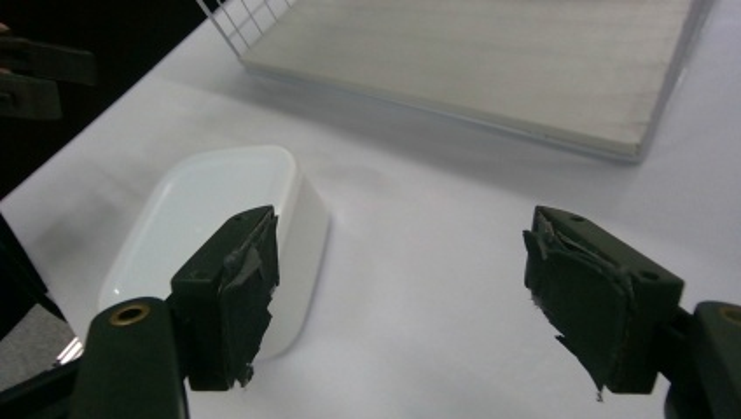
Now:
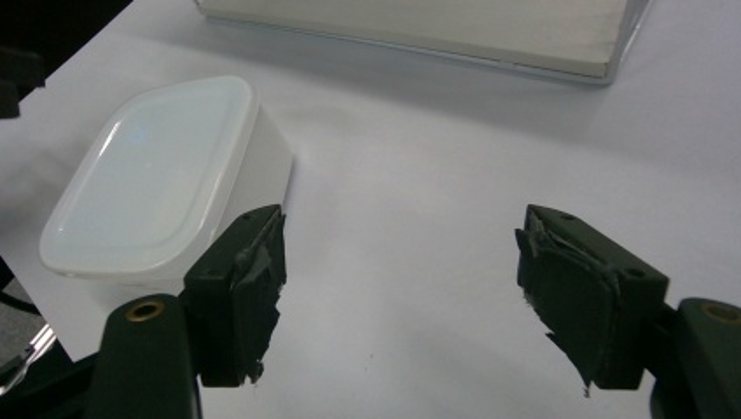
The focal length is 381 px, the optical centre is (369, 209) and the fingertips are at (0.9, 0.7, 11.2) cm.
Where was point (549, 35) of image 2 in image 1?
[580, 111]
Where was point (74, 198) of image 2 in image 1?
[129, 256]
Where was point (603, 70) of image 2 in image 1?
[634, 150]
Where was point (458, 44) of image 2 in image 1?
[491, 114]
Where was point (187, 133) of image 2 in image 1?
[235, 200]
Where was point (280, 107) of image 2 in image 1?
[319, 166]
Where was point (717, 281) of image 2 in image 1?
out of view
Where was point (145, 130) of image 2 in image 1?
[195, 191]
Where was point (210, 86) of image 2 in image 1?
[257, 155]
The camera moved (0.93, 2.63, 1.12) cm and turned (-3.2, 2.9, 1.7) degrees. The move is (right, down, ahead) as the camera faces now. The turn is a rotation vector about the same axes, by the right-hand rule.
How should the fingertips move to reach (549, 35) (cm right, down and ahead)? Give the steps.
Same point in image 1: (580, 111)
Lens distortion: small
Without the rotation = (580, 111) rotated by (3.2, -2.9, -1.7) degrees = (555, 85)
Shift in y = 85 - 35 = 50 px
Pixels from centre = 85 - 209 = -124 px
Depth = (focal length * move down - pixels from centre * move ahead) / shift = (381 * 2.63 - (-124) * 1.12) / 50 = (1002.03 - (-138.88)) / 50 = 1140.91 / 50 = 22.8 cm
Right of the camera: about 10.9 cm
Down from the camera: about -10.5 cm
Offset = (right, down, depth) - fingertips = (10.9, -10.5, 22.8) - (0.9, 0.7, 11.2) = (10.0, -11.2, 11.6) cm
Between the fingers? no
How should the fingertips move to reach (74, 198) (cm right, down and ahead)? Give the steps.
Same point in image 1: (129, 256)
Lens distortion: small
Without the rotation = (129, 256) rotated by (3.2, -2.9, -1.7) degrees = (104, 243)
Shift in y = 243 - 198 = 45 px
Pixels from centre = 243 - 209 = 34 px
Depth = (focal length * move down - pixels from centre * move ahead) / shift = (381 * 2.63 - 34 * 1.12) / 45 = (1002.03 - 38.08) / 45 = 963.95 / 45 = 21.4 cm
Right of the camera: about -16.8 cm
Down from the camera: about -0.6 cm
Offset = (right, down, depth) - fingertips = (-16.8, -0.6, 21.4) - (0.9, 0.7, 11.2) = (-17.7, -1.3, 10.2) cm
Between the fingers? no
